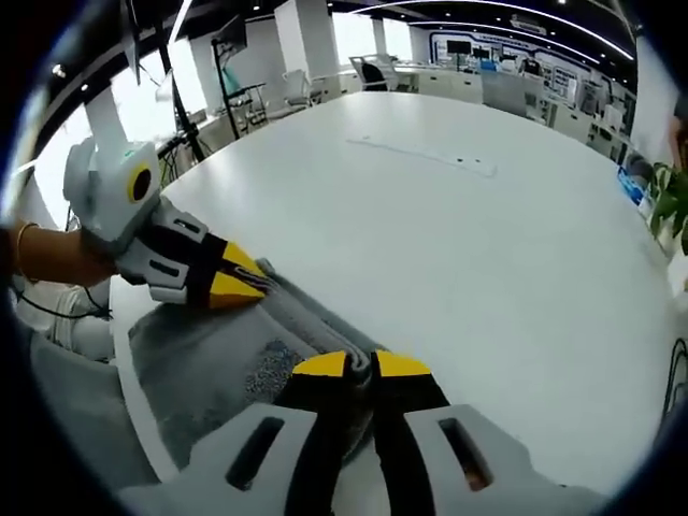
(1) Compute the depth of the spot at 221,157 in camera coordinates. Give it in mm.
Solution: 529
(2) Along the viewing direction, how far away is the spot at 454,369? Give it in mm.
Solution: 136
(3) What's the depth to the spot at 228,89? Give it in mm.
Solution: 1259
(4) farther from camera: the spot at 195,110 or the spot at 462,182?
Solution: spot at 195,110
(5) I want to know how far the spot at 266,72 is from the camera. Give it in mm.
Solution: 3217
